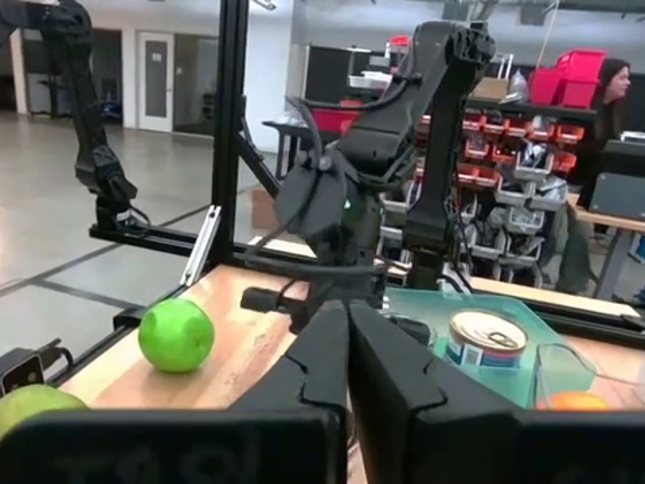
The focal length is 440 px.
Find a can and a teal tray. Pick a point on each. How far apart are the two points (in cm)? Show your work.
Can: pixel (488, 340), depth ≈ 47.4 cm
Teal tray: pixel (427, 307), depth ≈ 61.6 cm
Difference across the image ≈ 3.0 cm
Depth difference = 61.6 − 47.4 = 14.2 cm
Distance = √(difference across the image² + depth difference²) = √(3.0² + 14.2²) = 14.5 cm
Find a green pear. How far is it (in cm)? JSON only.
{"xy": [36, 398], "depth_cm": 32.6}
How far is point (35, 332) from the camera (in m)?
1.887
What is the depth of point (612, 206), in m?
1.909
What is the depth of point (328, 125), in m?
3.218
